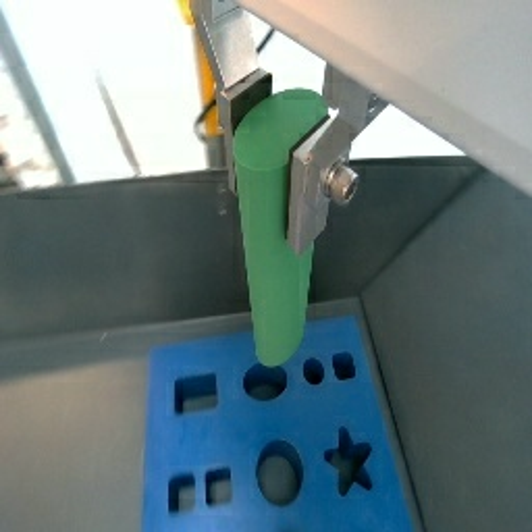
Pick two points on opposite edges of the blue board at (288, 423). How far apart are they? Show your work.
Real span ≈ 23.0 cm
Edge pixels: (148, 423), (385, 423)
Span in pixels = 385 - 148 = 237 px
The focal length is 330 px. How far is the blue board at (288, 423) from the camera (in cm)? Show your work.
Distance from the camera = focal length × real span / span in pixels = 330 × 23.0 / 237 = 32.0 cm
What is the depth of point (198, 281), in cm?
39.0
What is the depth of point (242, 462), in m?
0.296
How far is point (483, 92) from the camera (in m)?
0.060
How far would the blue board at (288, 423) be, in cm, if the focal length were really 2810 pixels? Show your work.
Distance from the camera = focal length × real span / span in pixels = 2810 × 23.0 / 237 = 272.7 cm
